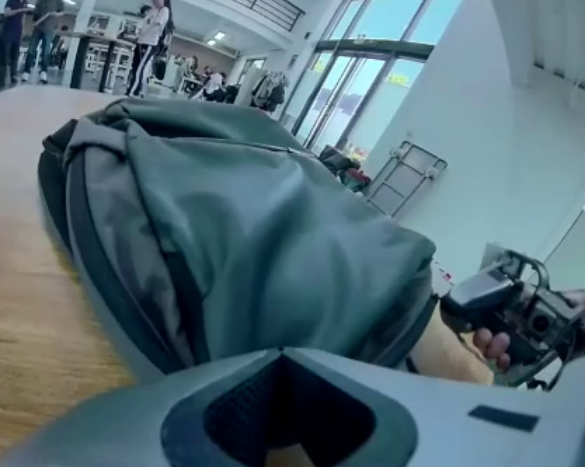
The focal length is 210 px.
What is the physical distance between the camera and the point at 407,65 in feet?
9.010

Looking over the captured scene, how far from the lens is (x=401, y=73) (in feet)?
9.270

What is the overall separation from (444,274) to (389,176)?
1.324 meters

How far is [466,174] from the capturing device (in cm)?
186.2

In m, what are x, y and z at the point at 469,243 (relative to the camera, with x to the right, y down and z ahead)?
(1.745, 0.077, 1.775)

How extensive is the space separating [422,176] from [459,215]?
594 mm

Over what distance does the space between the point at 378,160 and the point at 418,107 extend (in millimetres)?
885

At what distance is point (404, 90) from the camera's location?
2797mm

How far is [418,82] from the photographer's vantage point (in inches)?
90.71

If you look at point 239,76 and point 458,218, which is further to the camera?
point 239,76

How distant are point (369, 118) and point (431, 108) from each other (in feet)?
4.033

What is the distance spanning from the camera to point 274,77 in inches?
180.85

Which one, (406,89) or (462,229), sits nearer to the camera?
(462,229)

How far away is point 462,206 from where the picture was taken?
1.869m

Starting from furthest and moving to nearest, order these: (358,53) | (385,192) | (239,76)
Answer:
(239,76) → (358,53) → (385,192)

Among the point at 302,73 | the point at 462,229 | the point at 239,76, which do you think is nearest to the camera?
the point at 462,229

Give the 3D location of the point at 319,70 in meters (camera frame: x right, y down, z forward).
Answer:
(0.662, -3.769, 4.259)

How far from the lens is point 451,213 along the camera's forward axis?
1.944 m

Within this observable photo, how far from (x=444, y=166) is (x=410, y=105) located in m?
1.013

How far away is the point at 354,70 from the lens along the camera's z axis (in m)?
3.531

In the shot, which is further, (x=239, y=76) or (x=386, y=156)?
(x=239, y=76)

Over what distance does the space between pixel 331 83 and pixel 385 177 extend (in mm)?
2860

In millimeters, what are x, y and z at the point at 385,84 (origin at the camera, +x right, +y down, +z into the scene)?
(1584, -2514, 3065)
